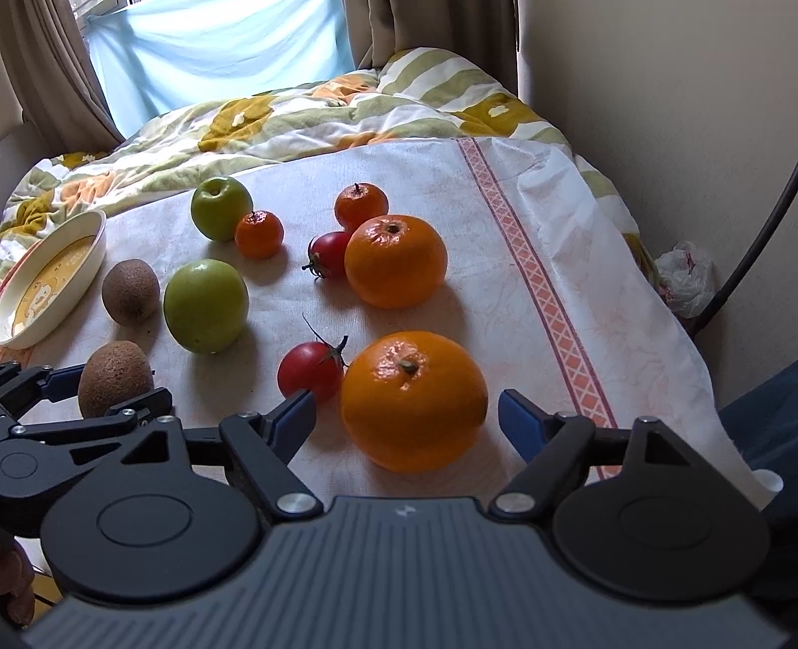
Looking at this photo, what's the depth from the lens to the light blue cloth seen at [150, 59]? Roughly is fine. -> About 106 centimeters.
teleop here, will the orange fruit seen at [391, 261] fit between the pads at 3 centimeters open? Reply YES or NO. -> NO.
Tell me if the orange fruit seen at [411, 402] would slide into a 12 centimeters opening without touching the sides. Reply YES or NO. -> YES.
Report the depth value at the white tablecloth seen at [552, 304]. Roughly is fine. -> About 21 centimeters.
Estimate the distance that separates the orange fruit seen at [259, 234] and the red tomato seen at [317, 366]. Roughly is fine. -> About 13 centimeters.
